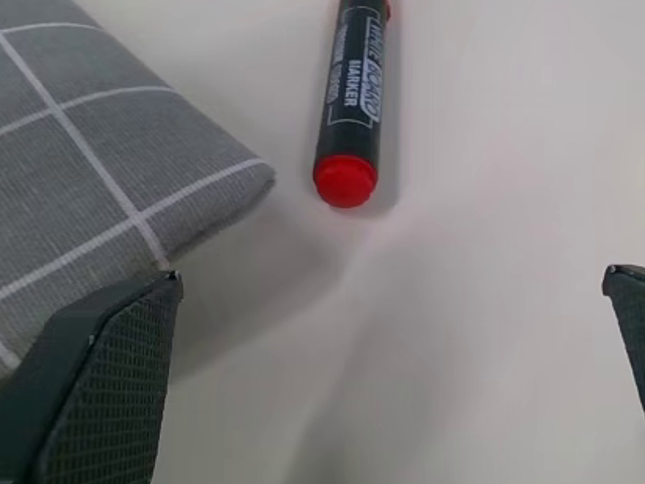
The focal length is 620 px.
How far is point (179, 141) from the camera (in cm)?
15.0
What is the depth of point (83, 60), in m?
0.17
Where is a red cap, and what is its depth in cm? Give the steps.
Pixel: (342, 177)
Opposite edges: (313, 181), (376, 181)
Apparent span = 376 − 313 = 63 px
Actual span ≈ 1.7 cm
Depth = focal length × actual span ÷ apparent span = 620 × 1.7 ÷ 63 = 16.7 cm
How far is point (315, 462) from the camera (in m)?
0.14
